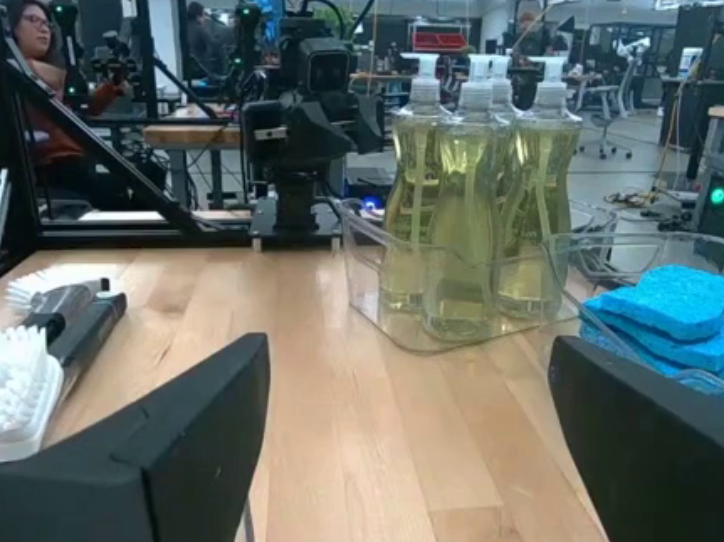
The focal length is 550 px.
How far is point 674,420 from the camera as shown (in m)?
0.071

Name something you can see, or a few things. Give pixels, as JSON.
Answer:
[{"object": "person", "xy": [31, 36]}]

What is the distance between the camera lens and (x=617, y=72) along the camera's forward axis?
4.280m

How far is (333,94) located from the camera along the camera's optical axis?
1.878ft

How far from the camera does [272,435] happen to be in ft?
1.288

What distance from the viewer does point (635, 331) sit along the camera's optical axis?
1.292ft

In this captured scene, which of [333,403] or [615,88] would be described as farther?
[615,88]

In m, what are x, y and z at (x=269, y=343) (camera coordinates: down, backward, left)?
(0.069, -0.517, 0.088)

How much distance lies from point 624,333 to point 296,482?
0.259 metres

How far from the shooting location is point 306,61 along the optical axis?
563mm

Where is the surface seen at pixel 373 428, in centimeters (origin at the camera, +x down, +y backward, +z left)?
(11.7, -40.3, -0.9)

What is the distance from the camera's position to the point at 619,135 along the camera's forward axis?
4.296 meters

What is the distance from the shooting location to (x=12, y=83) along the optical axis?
660mm

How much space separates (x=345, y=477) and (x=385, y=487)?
28 mm

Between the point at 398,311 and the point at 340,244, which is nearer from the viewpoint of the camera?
the point at 398,311

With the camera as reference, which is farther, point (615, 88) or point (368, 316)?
point (615, 88)

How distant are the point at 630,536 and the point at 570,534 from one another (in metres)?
0.272

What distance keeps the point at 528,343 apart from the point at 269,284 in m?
0.304
